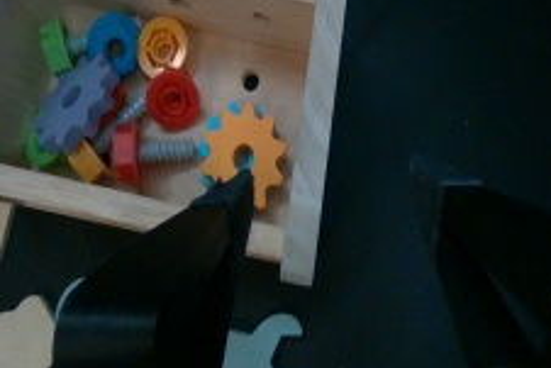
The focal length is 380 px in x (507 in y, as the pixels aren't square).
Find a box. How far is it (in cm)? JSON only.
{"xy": [325, 69], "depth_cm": 16.5}
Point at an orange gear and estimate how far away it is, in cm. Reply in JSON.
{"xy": [240, 147], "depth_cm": 25.6}
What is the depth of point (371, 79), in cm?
28.0
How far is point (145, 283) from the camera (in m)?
0.077
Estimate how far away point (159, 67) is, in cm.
25.4
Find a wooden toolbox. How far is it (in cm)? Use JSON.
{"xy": [325, 45], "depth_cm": 16.6}
